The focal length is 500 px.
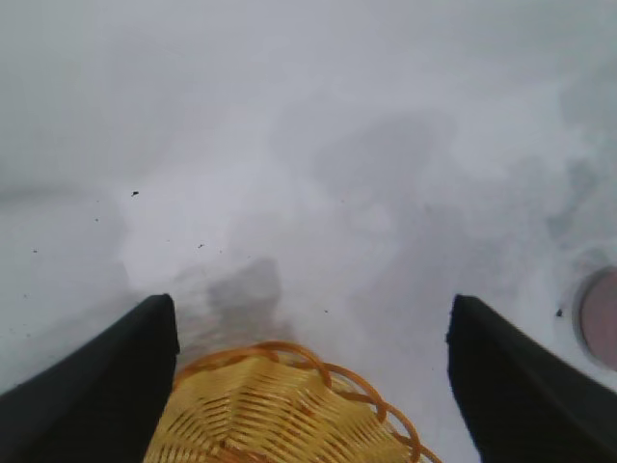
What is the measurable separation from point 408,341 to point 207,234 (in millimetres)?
122

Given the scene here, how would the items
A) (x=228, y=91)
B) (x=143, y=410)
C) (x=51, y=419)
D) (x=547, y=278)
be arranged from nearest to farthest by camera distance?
(x=51, y=419), (x=143, y=410), (x=228, y=91), (x=547, y=278)

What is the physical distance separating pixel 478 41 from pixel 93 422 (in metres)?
0.307

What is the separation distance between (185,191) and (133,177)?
2.5 centimetres

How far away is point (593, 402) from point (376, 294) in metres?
0.194

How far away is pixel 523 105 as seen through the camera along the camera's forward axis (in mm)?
321

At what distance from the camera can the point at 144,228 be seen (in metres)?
0.244

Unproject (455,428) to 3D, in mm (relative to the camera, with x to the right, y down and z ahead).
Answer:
(77, 115, 275)

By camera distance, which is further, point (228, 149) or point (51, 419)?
point (228, 149)

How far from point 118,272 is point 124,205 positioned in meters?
0.032

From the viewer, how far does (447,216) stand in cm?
29.0

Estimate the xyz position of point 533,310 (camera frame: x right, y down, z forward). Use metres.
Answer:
(0.133, 0.056, 0.304)

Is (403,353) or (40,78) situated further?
(403,353)

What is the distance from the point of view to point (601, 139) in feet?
1.114

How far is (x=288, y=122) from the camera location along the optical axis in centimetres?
27.6

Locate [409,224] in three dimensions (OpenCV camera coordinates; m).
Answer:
(0.053, 0.003, 0.282)

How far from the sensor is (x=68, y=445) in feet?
0.235

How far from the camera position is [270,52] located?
10.60 inches

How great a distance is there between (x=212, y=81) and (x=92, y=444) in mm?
213

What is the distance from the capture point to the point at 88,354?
91 millimetres

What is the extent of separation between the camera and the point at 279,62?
273 millimetres

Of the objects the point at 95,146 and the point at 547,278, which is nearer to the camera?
the point at 95,146

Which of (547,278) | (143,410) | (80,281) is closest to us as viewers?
(143,410)
